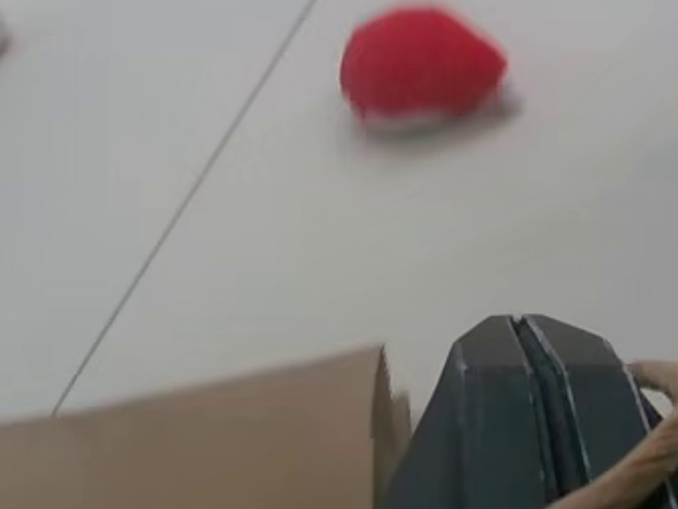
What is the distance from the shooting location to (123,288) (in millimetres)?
390

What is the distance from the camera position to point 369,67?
0.35 metres

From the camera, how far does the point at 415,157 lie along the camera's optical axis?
0.36 m

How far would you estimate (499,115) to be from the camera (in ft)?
1.17

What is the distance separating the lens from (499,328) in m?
0.09

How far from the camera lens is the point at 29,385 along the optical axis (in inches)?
14.26

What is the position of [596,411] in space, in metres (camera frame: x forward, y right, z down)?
(0.065, 0.022, 0.013)

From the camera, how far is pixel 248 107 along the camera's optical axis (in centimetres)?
46.3

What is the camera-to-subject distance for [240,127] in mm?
449

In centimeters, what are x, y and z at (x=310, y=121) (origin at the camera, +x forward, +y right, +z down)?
(41.9, -1.4, -6.8)

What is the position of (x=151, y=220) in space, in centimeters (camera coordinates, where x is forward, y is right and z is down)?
(42.4, -9.5, -1.7)

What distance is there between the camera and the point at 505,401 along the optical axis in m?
0.07
